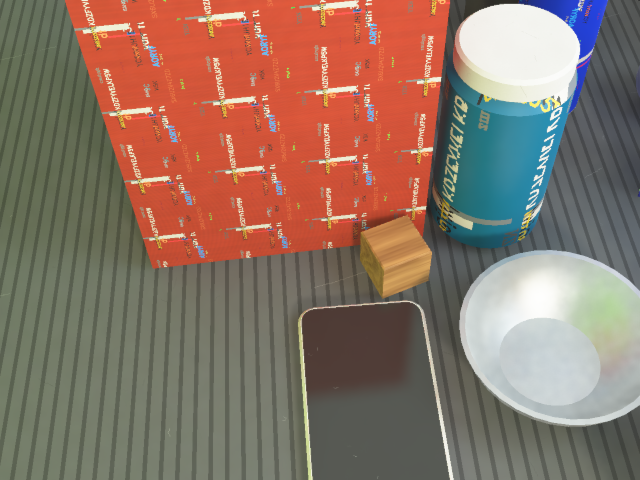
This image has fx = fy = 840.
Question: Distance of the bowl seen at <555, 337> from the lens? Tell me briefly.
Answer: It's about 18.6 inches away.

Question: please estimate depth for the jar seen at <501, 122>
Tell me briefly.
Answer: That's 16.7 inches.

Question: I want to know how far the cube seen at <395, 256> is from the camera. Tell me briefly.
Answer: Maybe 18.8 inches.

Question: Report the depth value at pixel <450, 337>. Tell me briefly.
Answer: Close to 18.9 inches.

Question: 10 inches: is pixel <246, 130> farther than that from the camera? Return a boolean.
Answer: True

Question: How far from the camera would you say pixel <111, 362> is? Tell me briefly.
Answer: It's 18.7 inches away.

